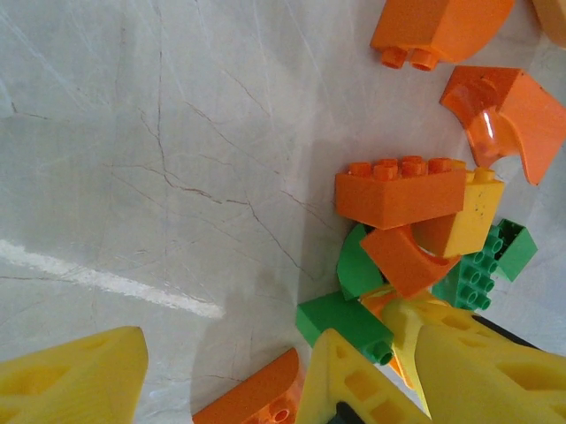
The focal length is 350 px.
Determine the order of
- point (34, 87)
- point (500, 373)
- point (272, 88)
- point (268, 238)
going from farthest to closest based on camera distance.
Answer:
point (268, 238) > point (272, 88) > point (34, 87) > point (500, 373)

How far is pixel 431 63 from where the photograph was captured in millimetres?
124

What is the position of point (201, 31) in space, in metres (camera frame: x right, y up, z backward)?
(-0.025, 0.059, -0.111)

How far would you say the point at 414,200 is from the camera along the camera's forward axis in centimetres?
14.2

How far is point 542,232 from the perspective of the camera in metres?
0.280

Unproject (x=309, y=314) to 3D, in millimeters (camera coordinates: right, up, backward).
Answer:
(16, -51, -175)

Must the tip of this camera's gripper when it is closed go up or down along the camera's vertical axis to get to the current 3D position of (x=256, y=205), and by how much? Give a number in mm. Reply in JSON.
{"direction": "up", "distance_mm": 38}

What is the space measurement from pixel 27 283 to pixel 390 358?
15.5 cm

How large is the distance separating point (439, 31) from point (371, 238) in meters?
0.082

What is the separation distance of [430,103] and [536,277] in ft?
0.785

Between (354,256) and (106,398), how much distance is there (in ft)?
0.409

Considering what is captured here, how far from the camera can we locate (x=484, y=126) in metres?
0.179

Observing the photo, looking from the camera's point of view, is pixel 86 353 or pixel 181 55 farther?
pixel 181 55

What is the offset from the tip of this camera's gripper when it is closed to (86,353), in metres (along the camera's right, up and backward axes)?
(-0.042, 0.005, 0.019)

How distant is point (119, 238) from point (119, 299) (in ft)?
0.087

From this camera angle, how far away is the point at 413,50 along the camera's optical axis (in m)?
0.127

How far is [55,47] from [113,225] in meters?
0.058

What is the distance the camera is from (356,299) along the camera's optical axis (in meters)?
0.184

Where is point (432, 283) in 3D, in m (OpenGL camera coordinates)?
(0.064, -0.029, -0.142)

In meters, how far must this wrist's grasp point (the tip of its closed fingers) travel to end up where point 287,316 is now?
0.090

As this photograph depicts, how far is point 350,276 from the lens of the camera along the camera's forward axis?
176 millimetres

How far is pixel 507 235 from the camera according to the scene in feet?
0.776

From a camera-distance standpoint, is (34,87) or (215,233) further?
(215,233)

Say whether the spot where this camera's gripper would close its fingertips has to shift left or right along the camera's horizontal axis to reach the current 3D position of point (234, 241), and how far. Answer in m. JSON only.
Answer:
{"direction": "left", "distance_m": 0.019}

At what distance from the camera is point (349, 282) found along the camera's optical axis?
6.94 inches

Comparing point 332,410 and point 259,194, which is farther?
point 259,194

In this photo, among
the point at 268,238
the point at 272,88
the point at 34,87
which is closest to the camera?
the point at 34,87
